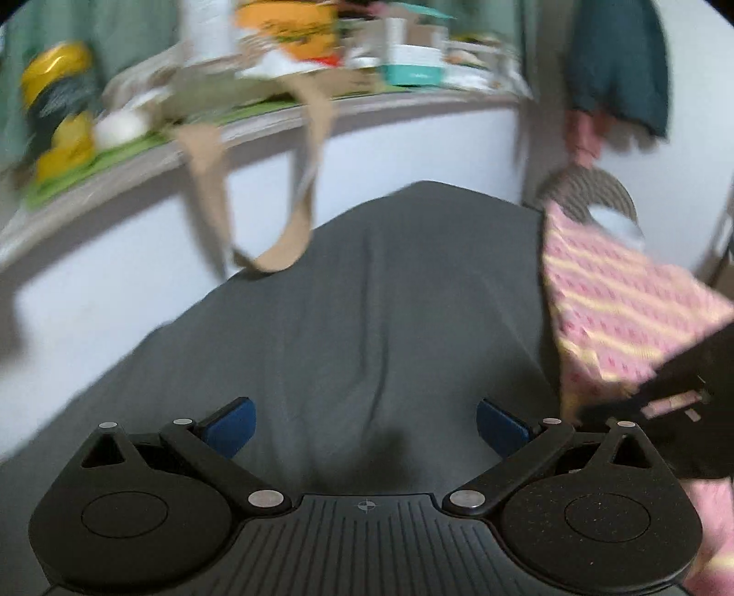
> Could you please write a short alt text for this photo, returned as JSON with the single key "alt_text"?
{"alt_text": "A gripper in front of a dark grey cloth, with a cluttered ledge above and pink patterned fabric to the right"}
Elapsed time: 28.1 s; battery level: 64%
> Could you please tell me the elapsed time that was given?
28.1 s
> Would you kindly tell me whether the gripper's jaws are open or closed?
Open
> Tell me the distance from the viewpoint to the cluttered shelf at (x=230, y=128). Tell me briefly.
The depth is 22.4 centimetres.
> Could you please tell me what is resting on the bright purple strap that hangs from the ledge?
The strap hanging from the ledge is actually beige, not purple, and nothing appears to be resting on it.
